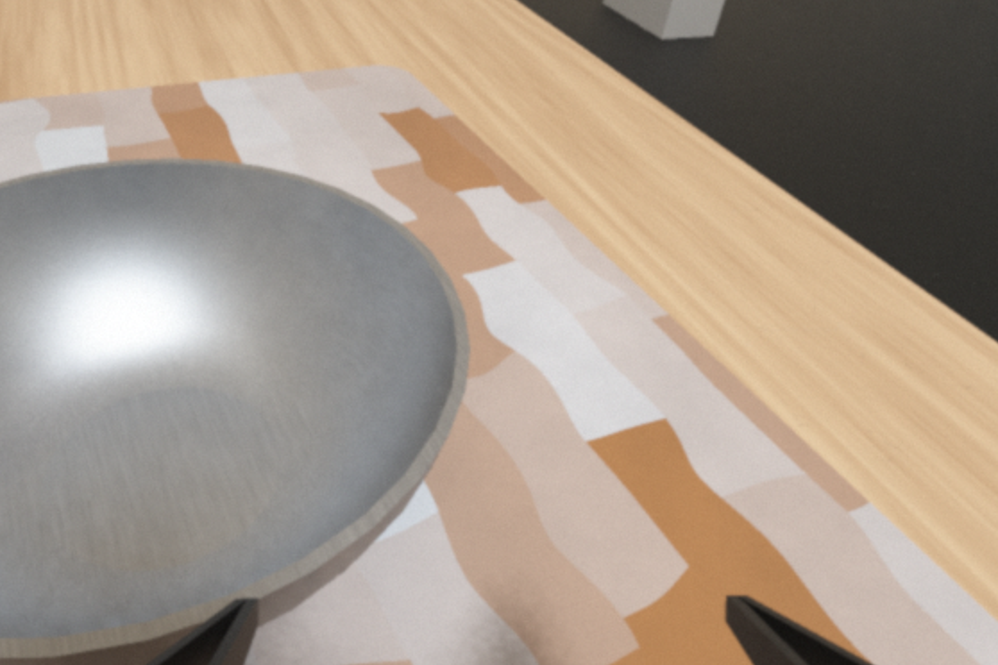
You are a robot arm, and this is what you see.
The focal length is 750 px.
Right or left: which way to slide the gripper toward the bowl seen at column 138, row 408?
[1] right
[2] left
2

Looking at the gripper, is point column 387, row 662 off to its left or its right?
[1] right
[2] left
2

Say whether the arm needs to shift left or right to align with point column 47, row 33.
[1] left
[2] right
1

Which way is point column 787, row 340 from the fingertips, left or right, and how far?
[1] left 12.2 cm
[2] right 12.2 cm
2

